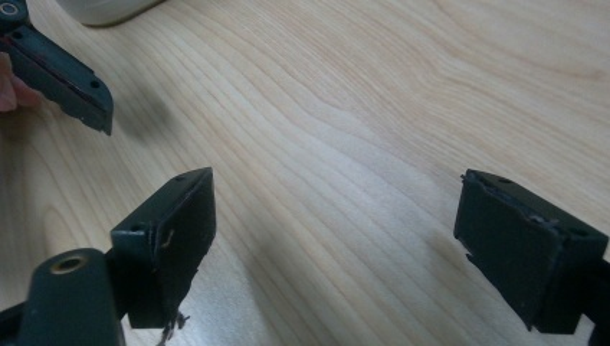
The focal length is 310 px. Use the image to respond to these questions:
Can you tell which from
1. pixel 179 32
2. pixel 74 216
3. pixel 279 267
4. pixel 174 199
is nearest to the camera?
pixel 174 199

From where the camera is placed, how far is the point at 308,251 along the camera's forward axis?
11.4 centimetres

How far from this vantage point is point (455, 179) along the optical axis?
4.78 inches

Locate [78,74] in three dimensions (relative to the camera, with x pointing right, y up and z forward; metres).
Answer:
(-0.083, 0.036, 0.113)

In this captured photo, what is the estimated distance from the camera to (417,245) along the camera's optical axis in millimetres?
110

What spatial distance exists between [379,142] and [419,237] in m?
0.044

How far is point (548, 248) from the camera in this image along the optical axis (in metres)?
0.062

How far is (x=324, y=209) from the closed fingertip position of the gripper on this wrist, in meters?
0.012

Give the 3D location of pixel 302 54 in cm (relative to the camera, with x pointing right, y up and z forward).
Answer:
(-0.1, 6.4, 17.0)

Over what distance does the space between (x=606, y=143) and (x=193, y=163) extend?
0.169 meters

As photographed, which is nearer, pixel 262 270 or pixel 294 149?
pixel 262 270

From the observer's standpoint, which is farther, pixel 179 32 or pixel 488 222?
pixel 179 32

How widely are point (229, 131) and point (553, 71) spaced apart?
15.3 cm

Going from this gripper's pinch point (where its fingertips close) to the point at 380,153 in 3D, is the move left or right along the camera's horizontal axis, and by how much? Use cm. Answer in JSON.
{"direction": "right", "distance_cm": 2.3}

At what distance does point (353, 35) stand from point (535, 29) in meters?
0.092

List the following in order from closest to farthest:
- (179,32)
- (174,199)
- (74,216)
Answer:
(174,199), (74,216), (179,32)

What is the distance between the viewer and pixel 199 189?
72 mm

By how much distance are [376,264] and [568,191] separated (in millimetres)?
76

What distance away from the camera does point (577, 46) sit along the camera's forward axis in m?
0.149

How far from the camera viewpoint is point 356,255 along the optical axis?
0.111m

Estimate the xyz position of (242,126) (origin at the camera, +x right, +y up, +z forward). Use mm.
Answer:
(-29, 22, 148)

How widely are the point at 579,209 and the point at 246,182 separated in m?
0.124

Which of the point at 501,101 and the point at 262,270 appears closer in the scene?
the point at 262,270

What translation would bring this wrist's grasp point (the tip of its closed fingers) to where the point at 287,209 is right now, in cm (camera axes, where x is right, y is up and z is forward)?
(-1.6, -0.8, 1.1)

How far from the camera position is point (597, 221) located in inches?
4.21

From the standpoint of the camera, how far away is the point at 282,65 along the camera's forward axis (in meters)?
0.167

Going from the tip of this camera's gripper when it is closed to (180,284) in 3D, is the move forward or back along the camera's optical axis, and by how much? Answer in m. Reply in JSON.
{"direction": "back", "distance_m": 0.048}
